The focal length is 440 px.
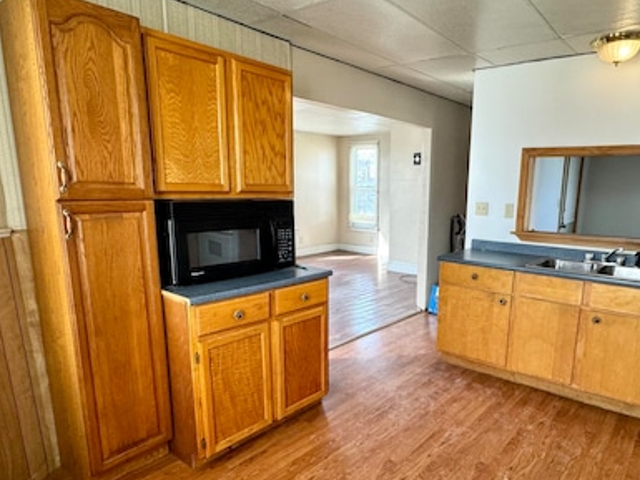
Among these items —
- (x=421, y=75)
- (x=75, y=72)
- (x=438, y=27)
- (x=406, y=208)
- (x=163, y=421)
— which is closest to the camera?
(x=75, y=72)

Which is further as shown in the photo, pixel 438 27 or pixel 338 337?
pixel 338 337

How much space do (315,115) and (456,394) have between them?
4.39 m

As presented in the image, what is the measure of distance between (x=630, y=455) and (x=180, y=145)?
2.83 meters

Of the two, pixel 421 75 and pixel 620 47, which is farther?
pixel 421 75

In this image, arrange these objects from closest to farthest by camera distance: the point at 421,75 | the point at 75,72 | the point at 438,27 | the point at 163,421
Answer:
1. the point at 75,72
2. the point at 163,421
3. the point at 438,27
4. the point at 421,75

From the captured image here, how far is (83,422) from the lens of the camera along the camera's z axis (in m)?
2.01

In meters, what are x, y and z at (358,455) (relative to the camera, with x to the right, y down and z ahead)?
(0.21, 1.15, 2.23)

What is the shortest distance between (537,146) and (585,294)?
1.28 metres

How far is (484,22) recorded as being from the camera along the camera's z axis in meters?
2.58

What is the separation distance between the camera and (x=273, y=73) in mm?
2582

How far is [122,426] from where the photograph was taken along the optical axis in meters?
2.13

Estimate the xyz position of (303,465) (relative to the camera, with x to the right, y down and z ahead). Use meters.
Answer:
(-0.07, 1.16, 2.18)

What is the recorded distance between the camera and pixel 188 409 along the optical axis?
7.18 feet

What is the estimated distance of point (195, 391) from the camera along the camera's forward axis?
214 centimetres

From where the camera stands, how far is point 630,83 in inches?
110

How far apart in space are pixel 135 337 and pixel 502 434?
2026 millimetres

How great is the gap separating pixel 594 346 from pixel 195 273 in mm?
2402

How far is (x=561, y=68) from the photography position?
122 inches

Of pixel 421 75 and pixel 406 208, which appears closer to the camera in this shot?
pixel 421 75

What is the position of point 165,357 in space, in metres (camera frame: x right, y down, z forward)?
(-0.74, 0.60, 2.25)

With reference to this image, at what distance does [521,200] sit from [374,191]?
5015 mm

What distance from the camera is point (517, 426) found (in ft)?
7.93
